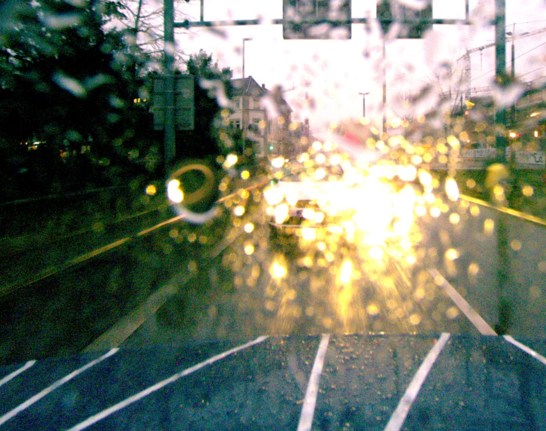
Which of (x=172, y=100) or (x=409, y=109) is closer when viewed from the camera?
(x=172, y=100)

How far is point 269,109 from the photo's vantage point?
61531 mm

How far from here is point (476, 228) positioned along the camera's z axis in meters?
7.05

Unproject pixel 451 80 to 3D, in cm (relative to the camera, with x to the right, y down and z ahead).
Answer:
(840, -626, 1477)

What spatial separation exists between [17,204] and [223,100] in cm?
1255

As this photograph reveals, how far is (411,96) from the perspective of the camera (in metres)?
24.2

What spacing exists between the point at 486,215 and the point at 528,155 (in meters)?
58.0

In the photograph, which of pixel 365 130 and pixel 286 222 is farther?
pixel 365 130

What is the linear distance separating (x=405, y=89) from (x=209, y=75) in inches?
560

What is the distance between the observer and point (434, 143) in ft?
157

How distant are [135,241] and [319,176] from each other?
3803 millimetres

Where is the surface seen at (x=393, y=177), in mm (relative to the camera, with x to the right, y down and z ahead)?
(5933, -1841, 16509)

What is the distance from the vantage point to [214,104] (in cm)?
1891

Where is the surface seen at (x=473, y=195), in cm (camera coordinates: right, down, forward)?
(687, -62, 1118)

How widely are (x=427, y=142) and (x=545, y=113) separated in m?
36.7

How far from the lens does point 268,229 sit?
6.96m

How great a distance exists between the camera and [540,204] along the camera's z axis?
9227 mm

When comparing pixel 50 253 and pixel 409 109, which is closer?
pixel 50 253

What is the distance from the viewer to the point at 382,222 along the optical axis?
8.25 m

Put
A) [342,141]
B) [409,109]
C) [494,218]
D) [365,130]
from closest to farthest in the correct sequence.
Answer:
1. [342,141]
2. [494,218]
3. [409,109]
4. [365,130]

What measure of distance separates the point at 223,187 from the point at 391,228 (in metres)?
9.96

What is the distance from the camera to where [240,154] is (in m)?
25.0

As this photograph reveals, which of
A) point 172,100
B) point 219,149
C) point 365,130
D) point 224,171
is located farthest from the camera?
point 365,130
